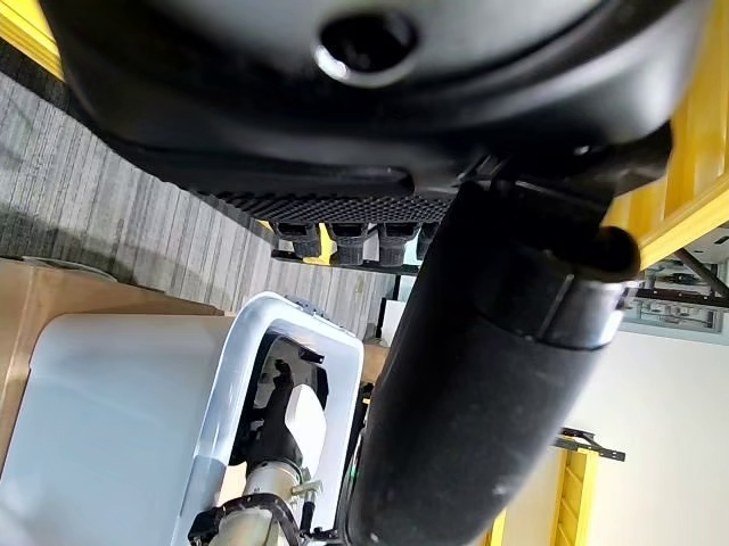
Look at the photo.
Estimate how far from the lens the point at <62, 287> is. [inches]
17.7 in.
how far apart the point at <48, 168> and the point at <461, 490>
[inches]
31.1 in.
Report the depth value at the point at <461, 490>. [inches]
3.1 in.
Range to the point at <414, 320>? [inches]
3.0 in.
